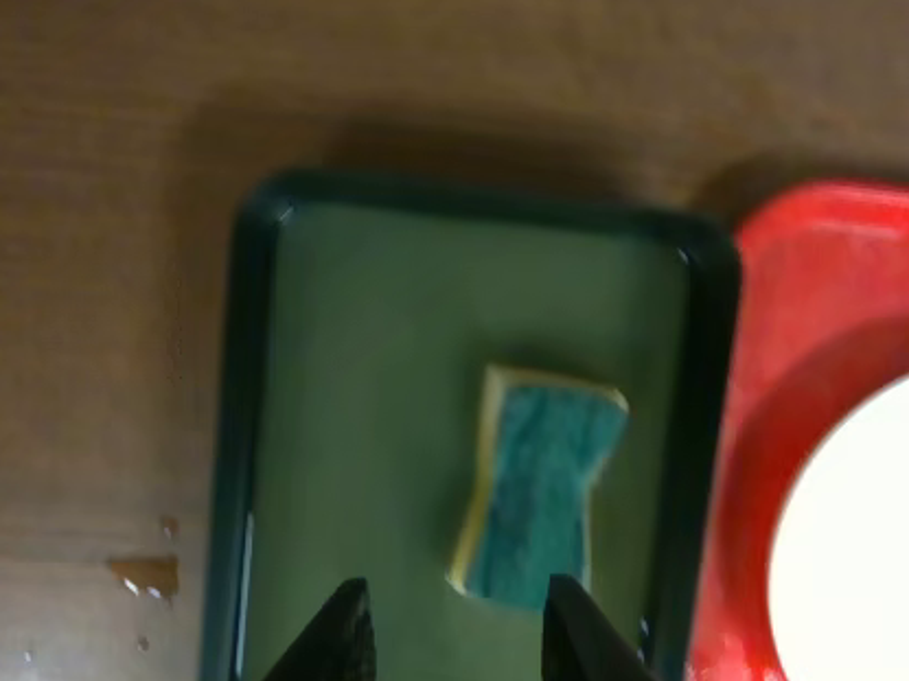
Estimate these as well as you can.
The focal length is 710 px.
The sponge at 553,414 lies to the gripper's right.
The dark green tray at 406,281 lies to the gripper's left.
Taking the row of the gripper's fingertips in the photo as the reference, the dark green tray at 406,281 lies above it.
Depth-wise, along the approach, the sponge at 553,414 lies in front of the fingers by 16.7 cm.
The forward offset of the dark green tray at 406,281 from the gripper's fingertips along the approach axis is 20.8 cm.
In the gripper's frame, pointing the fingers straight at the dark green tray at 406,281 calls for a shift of 2.4 cm to the left and 2.7 cm down.
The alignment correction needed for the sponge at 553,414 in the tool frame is 3.4 cm to the right and 6.7 cm down.
